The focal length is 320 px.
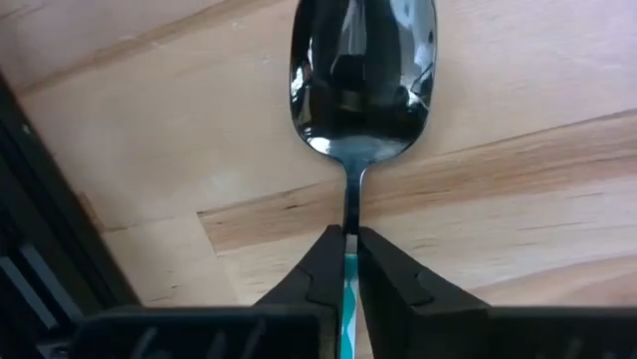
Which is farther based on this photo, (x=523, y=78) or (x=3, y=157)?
(x=3, y=157)

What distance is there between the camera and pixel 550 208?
0.293ft

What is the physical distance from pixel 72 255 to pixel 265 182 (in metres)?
0.075

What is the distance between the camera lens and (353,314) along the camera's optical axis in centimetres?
10.1

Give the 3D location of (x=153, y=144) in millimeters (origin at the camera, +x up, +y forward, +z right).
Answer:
(12, 97, -51)

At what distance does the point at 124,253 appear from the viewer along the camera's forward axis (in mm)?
115

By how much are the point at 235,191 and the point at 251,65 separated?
0.124ft

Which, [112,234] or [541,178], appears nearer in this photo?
[541,178]

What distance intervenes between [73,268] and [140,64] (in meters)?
0.076

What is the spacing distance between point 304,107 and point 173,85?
0.125 feet

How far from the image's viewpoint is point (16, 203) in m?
0.101

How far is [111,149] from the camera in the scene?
99 mm

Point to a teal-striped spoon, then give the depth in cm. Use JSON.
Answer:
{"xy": [361, 81], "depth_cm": 7.8}

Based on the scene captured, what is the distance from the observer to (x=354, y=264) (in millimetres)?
95

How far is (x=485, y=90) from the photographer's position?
3.15 inches

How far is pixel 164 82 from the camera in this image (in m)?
0.089

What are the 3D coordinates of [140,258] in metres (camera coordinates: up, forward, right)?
(-0.027, 0.115, -0.065)
